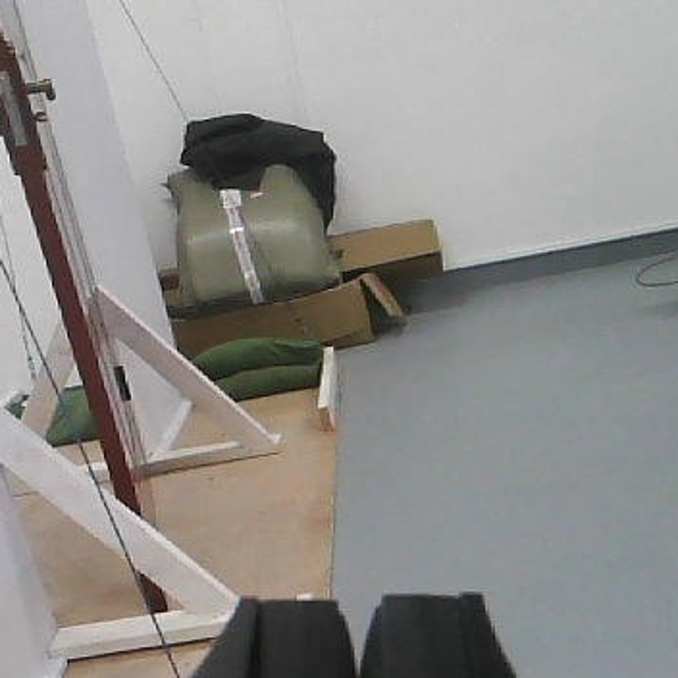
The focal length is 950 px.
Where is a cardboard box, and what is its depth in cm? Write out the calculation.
Location: (395, 251)
Edge pixels: (382, 228), (392, 283)
Span in pixels = sqrt((392 - 382)**2 + (283 - 228)**2) = 56 px
Real span ~ 22.6 cm
Depth = focal length * real span / span in pixels = 950 * 22.6 / 56 = 383.4 cm
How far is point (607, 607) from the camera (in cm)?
173.7
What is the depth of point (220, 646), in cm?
11.0
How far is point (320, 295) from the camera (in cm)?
359.4
